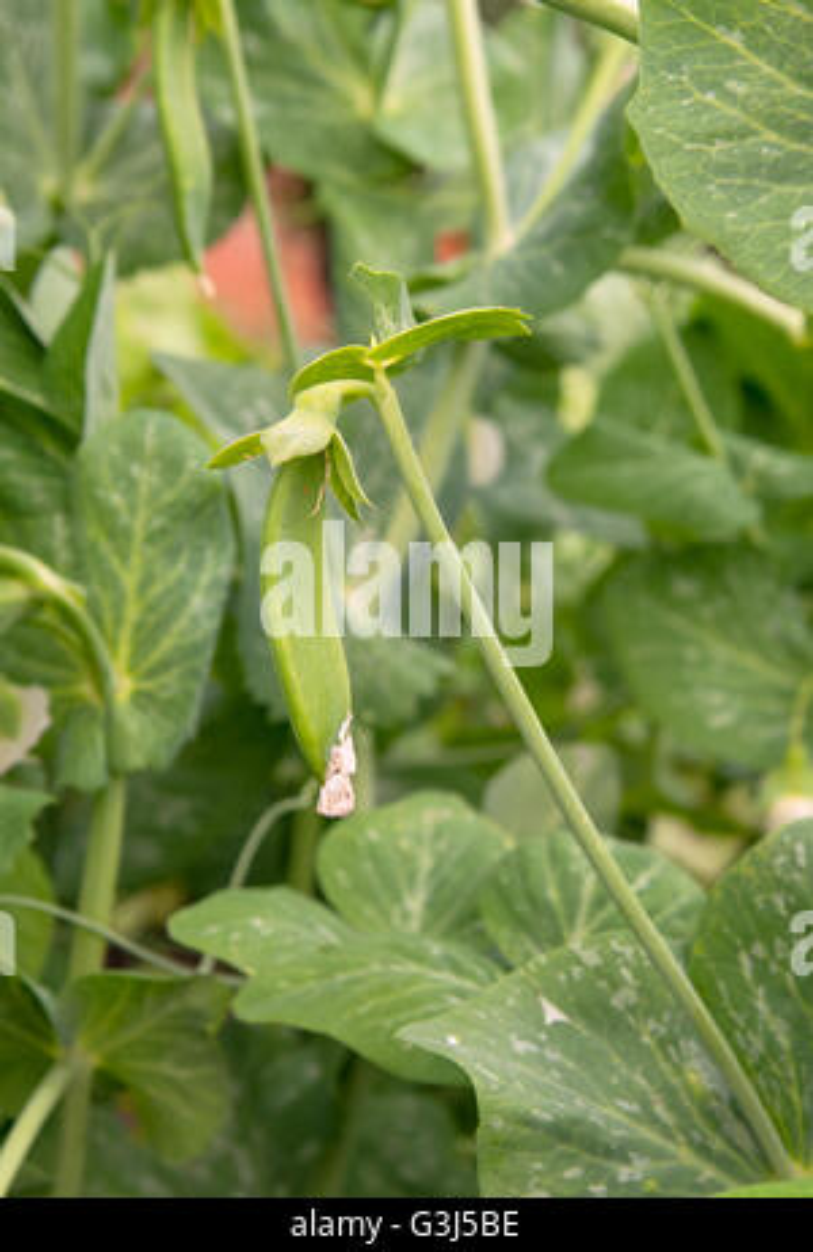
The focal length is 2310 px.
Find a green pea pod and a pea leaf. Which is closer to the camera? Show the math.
Green pea pod: pixel (310, 608), depth ~ 33.4 cm
Pea leaf: pixel (592, 1082), depth ~ 37.4 cm
Comparison: 33.4 < 37.4
Answer: green pea pod
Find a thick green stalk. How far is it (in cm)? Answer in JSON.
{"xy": [567, 789], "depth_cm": 33.9}
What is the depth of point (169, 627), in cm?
44.2
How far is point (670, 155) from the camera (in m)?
0.36
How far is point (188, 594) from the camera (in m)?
0.44
